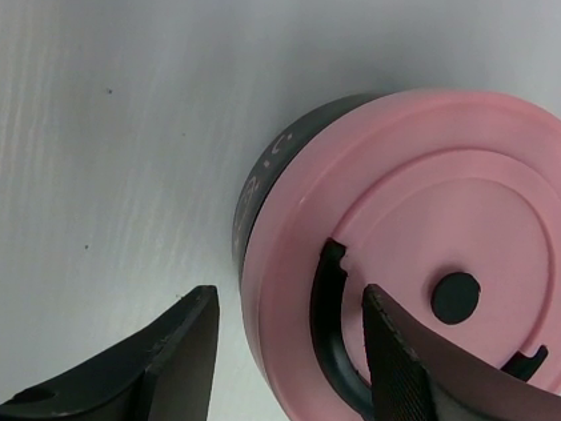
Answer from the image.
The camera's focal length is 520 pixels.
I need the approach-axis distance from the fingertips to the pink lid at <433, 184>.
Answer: 1.0 inches.
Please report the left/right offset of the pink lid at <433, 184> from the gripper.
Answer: 1.6 inches right.
